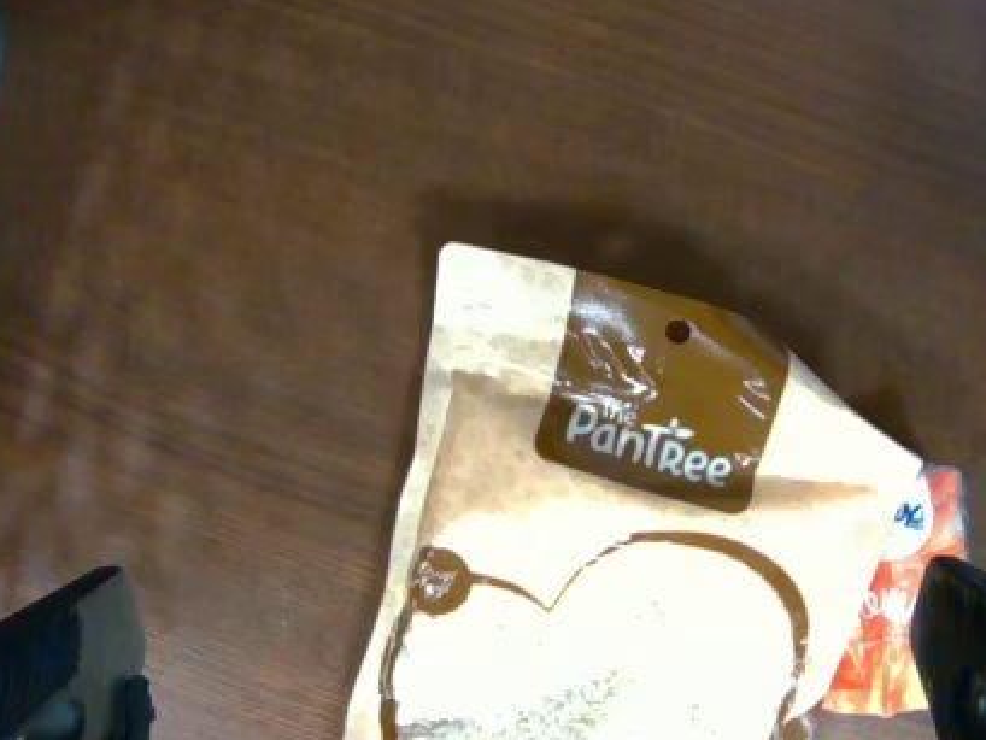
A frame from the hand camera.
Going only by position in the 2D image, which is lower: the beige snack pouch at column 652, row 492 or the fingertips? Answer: The fingertips
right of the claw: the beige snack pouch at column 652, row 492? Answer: Yes
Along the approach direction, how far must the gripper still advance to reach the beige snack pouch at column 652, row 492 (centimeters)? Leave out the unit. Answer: 12.8
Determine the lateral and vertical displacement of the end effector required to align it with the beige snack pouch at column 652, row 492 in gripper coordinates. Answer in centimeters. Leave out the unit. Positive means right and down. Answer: [3.8, 8.2]
